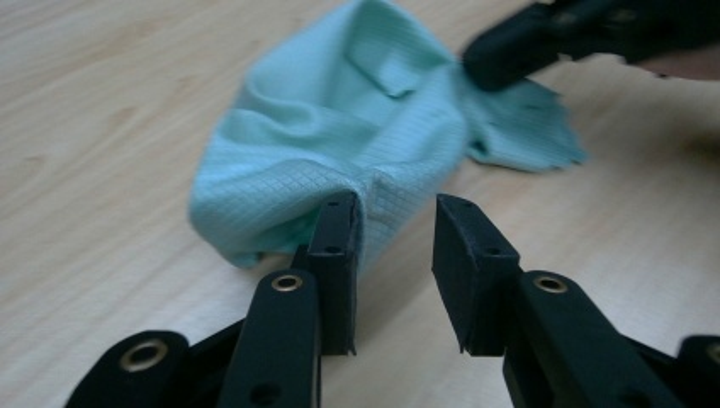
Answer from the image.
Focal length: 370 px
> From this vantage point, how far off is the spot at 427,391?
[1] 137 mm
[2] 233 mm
1
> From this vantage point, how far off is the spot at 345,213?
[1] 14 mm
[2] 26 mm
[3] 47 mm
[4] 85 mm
4
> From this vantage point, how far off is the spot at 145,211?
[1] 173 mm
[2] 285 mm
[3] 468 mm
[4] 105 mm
1
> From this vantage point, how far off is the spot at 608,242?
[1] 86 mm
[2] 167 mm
2
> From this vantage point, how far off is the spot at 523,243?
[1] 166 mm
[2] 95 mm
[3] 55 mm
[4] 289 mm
1
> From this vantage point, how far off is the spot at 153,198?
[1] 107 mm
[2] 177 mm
2
